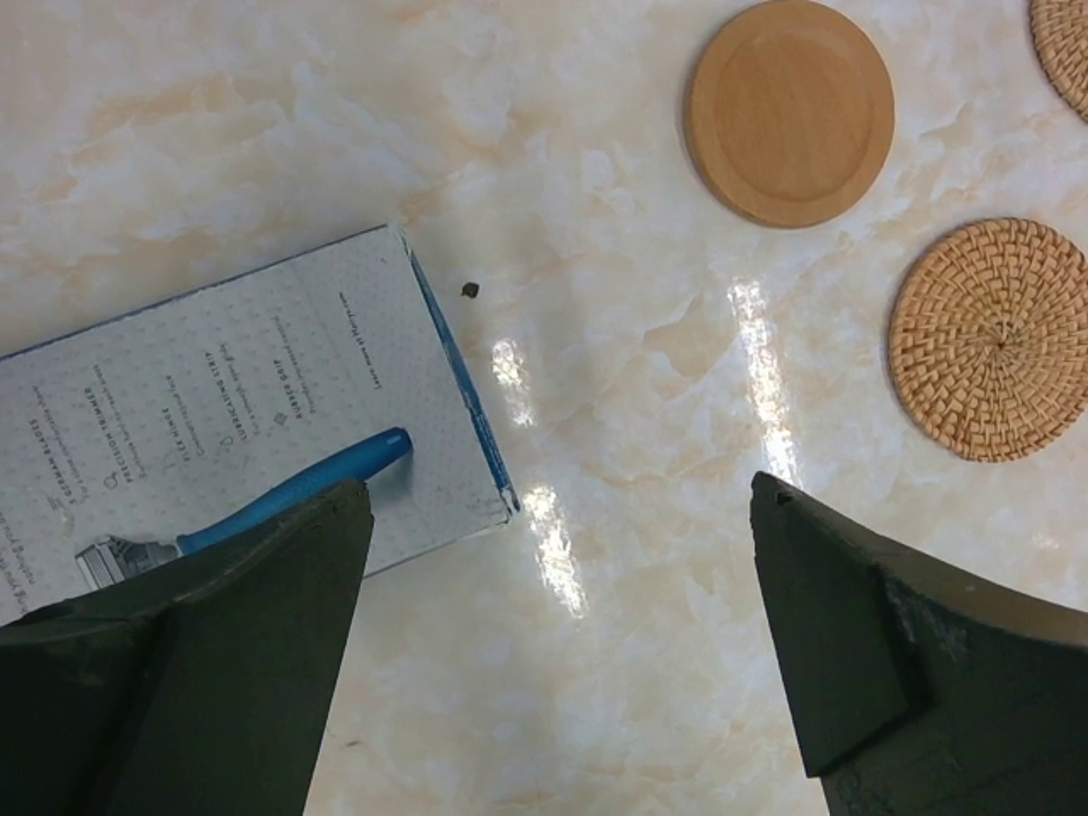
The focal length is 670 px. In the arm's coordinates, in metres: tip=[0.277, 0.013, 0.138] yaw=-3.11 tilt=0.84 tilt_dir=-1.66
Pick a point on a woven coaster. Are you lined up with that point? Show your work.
Woven coaster: at (988, 339)
Where the gripper would land, going straight down: (520, 446)
Gap right in the image ~ 0.208 m
Gap up in the image ~ 0.044 m
Image right, in the arm's axes = (cos(yaw), sin(yaw)) = (cos(-3.11), sin(-3.11)) = (-1.000, -0.032)
Image up, in the arm's axes = (-sin(yaw), cos(yaw)) = (0.032, -1.000)
Move = gap right * image right + gap up * image up = 0.208 * (-1.000, -0.032) + 0.044 * (0.032, -1.000) = (-0.207, -0.051) m
Target = tip + move = (0.277, 0.013) + (-0.207, -0.051) = (0.070, -0.038) m
Length of the move = sqrt((-0.207)**2 + (-0.051)**2) = 0.213 m
Lined up (within 0.02 m)? 0.213 >= 0.02, so no
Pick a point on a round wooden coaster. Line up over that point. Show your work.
Round wooden coaster: at (791, 101)
Where the gripper would land, going straight down: (520, 446)
Gap right in the image ~ 0.110 m
Gap up in the image ~ 0.141 m
Image right, in the arm's axes = (cos(yaw), sin(yaw)) = (cos(-3.11), sin(-3.11)) = (-1.000, -0.032)
Image up, in the arm's axes = (-sin(yaw), cos(yaw)) = (0.032, -1.000)
Move = gap right * image right + gap up * image up = 0.110 * (-1.000, -0.032) + 0.141 * (0.032, -1.000) = (-0.105, -0.145) m
Target = tip + move = (0.277, 0.013) + (-0.105, -0.145) = (0.172, -0.132) m
Length of the move = sqrt((-0.105)**2 + (-0.145)**2) = 0.179 m
Lined up before the move (within 0.02 m)? 0.179 >= 0.02, so no
